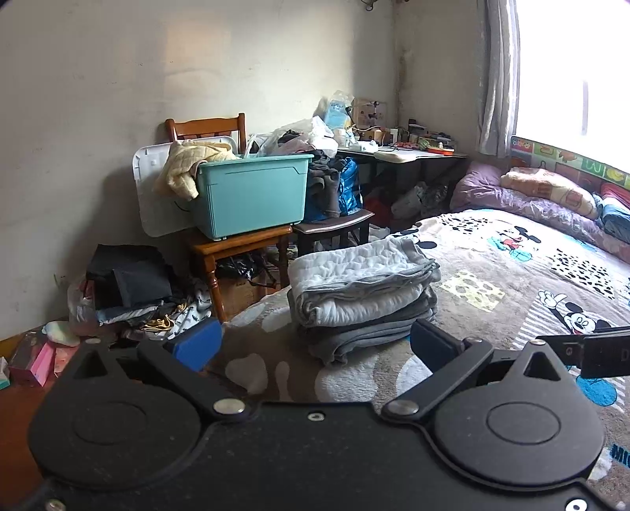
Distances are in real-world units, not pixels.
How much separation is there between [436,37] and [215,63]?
5.176 ft

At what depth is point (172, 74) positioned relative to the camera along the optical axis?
3.373 ft

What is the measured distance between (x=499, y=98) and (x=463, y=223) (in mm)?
1059

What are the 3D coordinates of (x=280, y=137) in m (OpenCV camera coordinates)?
(-0.174, -0.563, 1.345)

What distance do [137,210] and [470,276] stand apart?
4.236ft

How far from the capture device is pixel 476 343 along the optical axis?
3.37 inches

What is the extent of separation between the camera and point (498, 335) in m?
0.450

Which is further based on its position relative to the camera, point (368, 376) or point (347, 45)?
point (347, 45)

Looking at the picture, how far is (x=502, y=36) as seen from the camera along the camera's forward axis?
3.792ft

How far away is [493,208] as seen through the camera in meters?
1.286

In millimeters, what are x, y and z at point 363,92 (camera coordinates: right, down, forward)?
(323, -1110, 1802)

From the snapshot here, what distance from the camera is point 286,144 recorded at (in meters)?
1.303

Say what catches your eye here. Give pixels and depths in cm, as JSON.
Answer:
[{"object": "cluttered desk", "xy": [402, 153], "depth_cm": 135.3}, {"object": "Mickey Mouse blanket", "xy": [492, 291], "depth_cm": 58.9}, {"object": "wooden chair", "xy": [236, 244], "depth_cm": 106.3}, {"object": "teal bin", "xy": [252, 197], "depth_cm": 103.9}]

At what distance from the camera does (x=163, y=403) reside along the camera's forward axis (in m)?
0.056

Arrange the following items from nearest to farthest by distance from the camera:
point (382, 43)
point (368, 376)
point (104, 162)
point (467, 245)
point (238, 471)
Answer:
point (238, 471) < point (368, 376) < point (467, 245) < point (104, 162) < point (382, 43)

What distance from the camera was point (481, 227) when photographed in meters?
0.979

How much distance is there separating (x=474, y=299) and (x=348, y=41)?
5.928 feet

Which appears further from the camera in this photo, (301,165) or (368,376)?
(301,165)
